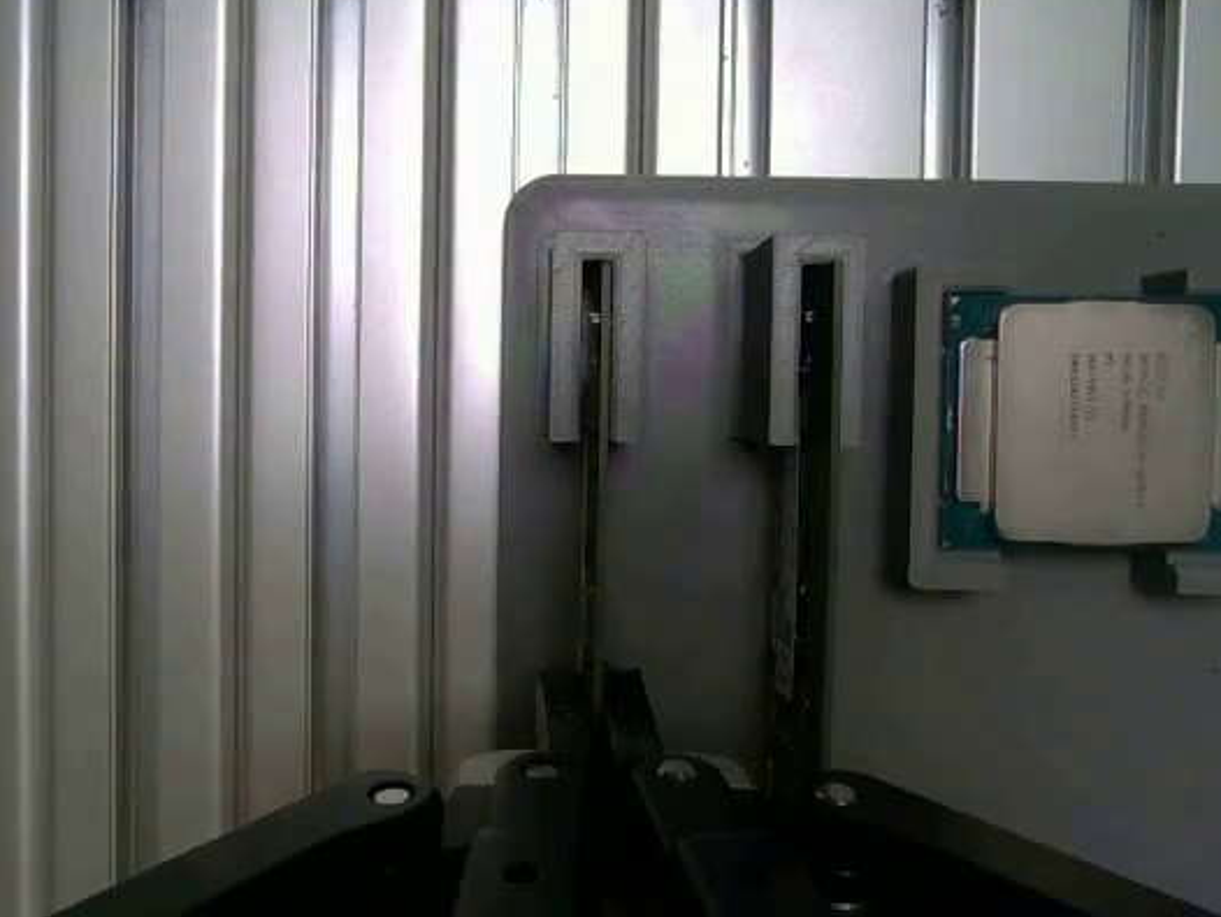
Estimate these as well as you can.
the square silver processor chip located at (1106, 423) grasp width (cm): 4
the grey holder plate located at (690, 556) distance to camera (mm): 174
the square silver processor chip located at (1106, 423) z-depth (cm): 16
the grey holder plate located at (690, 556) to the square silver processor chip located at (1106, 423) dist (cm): 8
